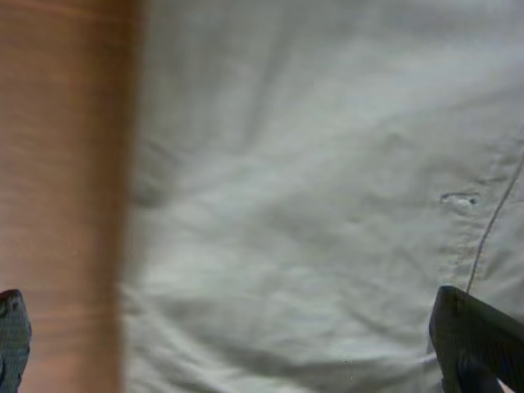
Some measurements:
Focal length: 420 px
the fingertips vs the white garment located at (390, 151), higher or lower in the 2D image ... Lower.
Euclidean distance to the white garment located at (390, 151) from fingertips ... 14.3 centimeters.
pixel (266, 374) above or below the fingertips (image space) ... Below.
